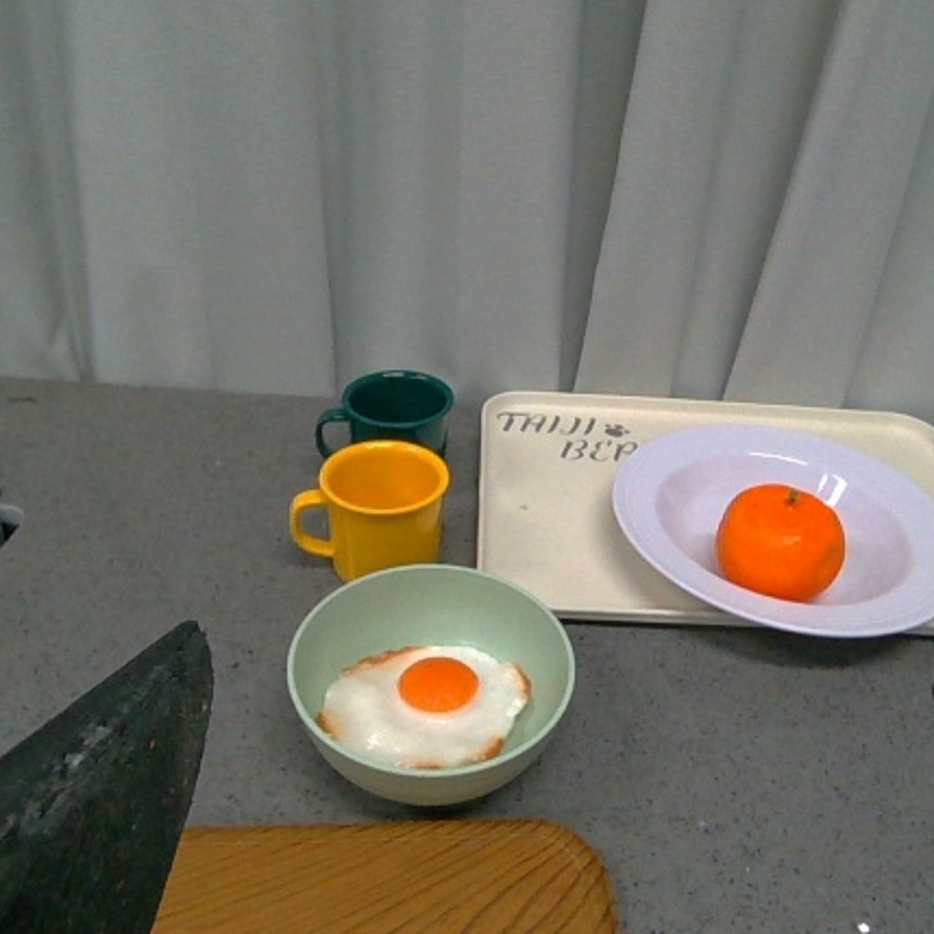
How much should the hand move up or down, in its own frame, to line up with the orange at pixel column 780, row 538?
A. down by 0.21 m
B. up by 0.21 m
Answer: A. down by 0.21 m
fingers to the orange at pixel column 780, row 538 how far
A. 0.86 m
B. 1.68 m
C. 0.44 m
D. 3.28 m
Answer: C. 0.44 m
